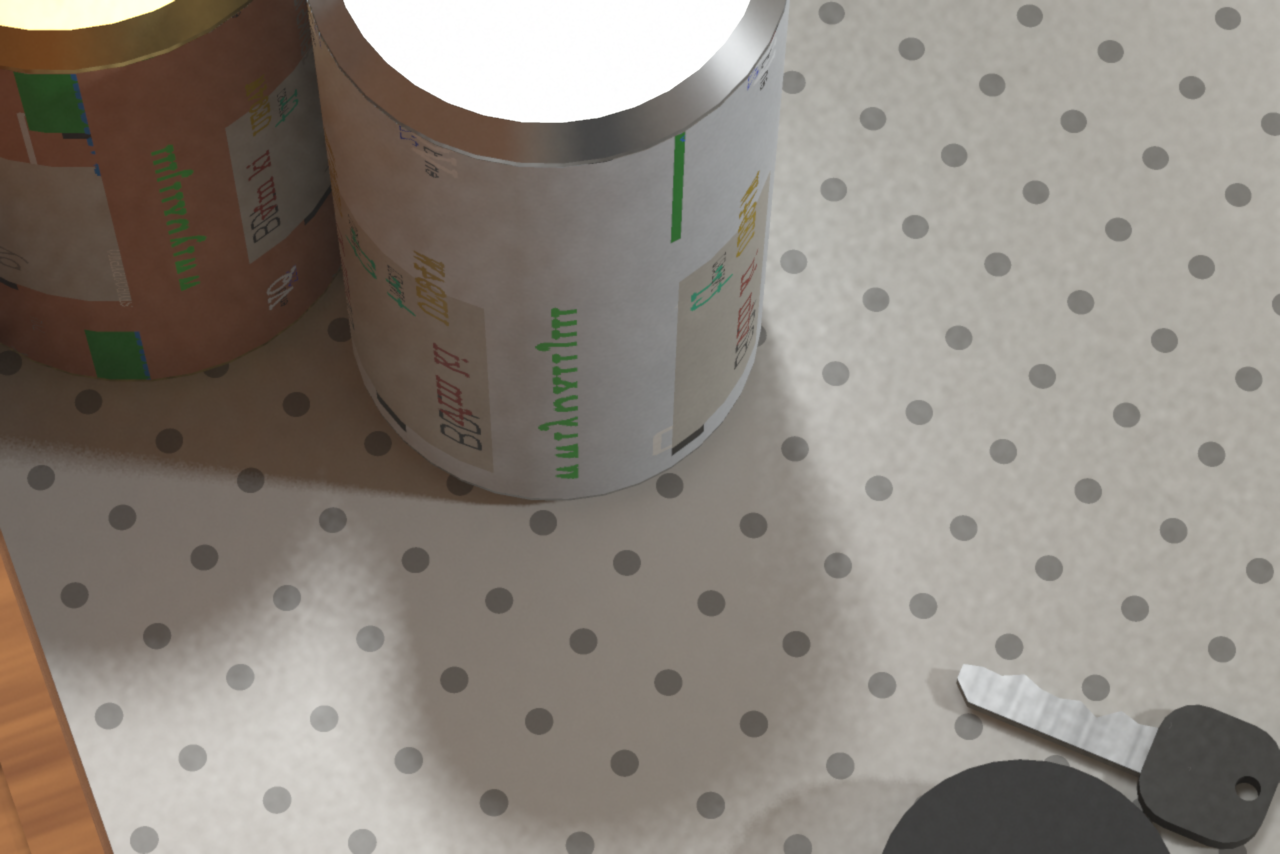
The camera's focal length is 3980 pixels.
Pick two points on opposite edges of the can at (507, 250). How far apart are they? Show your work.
True size: about 6.4 cm
Endpoints: (340, 250), (767, 250)
Size in the image = 767 - 340 = 427 px
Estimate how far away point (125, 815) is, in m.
0.61
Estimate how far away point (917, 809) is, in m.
0.59
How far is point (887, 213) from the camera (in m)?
0.65
